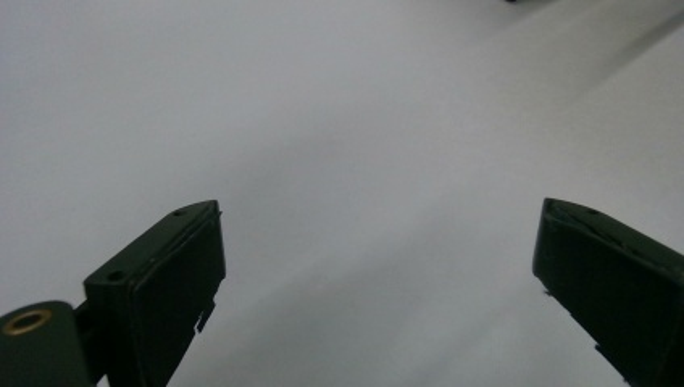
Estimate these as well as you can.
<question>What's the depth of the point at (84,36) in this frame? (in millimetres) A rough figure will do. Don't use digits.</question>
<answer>two hundred twenty-five millimetres</answer>
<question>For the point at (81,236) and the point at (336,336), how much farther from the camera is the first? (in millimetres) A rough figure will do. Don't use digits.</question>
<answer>twenty-two millimetres</answer>
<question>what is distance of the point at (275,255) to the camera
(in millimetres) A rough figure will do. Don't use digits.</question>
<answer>one hundred forty-three millimetres</answer>
